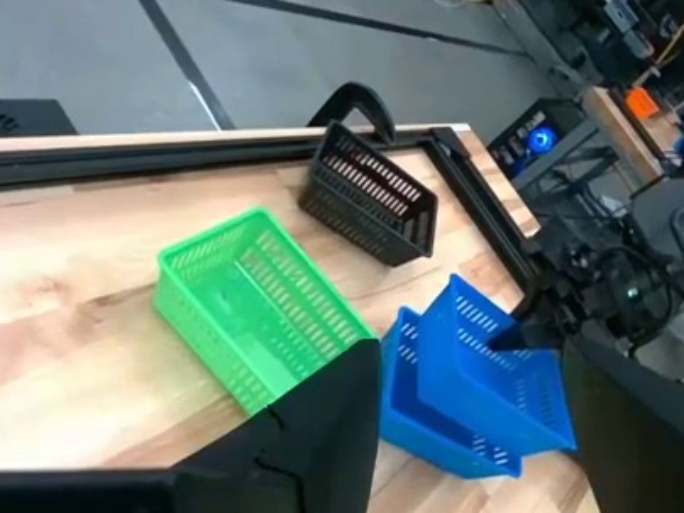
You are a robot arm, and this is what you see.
Q: With the green basket near (253, 305) as the fixed target, is the blue basket near (413, 429) moved down or up in the image?
A: up
Q: Which lateral direction decreases the gripper's distance from the green basket near (253, 305)?
A: left
Q: To get to the blue basket near (413, 429) in this view, which way must the green basket near (253, 305) slide, left or right?
A: right
